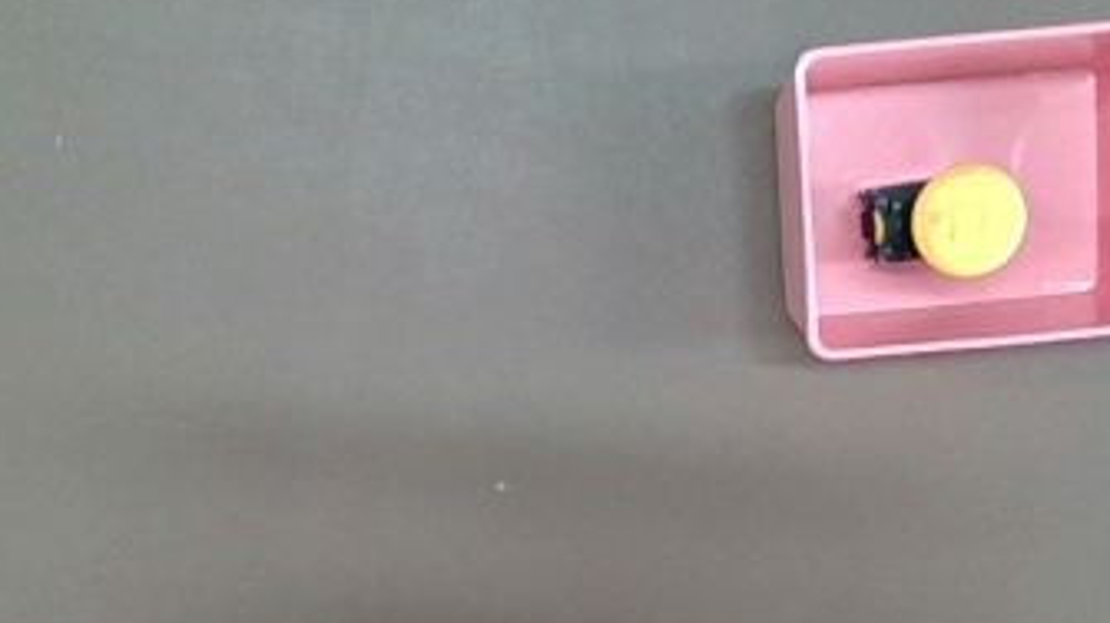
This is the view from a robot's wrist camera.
**Tell me if the yellow button would slide into a 2.9cm opening without touching the sides. Format: JSON**
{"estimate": false}

**Roughly how far is the pink bin at (1091, 107) from the yellow button at (965, 213) in the actual scene, in cm? Format: JSON**
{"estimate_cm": 11.9}

**Is the pink bin nearer the camera than the yellow button, or is it the reverse? Format: JSON**
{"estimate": "yellow button"}

